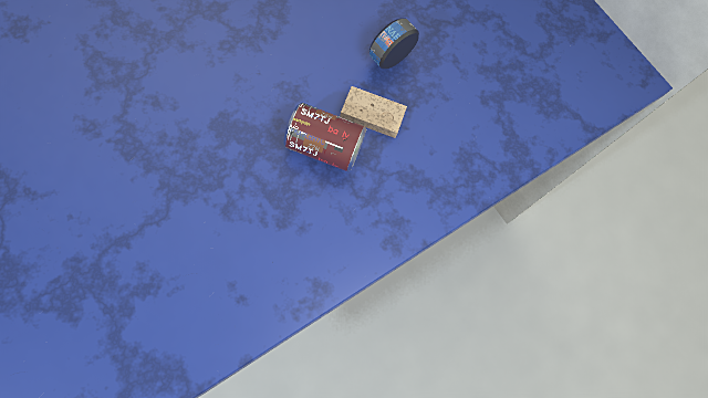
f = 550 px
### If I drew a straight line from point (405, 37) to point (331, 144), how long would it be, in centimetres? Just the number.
22.0

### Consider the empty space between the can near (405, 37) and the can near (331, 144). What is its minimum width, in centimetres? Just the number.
12.3

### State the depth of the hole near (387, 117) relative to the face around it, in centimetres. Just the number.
0.4

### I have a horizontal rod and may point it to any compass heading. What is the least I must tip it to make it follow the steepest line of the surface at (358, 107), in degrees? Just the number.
0

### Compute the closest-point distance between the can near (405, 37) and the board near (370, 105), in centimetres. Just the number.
4.9

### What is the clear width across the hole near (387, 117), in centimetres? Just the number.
2.2

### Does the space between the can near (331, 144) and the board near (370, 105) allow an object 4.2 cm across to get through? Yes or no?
no

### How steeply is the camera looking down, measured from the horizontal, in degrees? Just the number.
69

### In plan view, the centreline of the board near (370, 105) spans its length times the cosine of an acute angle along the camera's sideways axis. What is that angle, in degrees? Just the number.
19

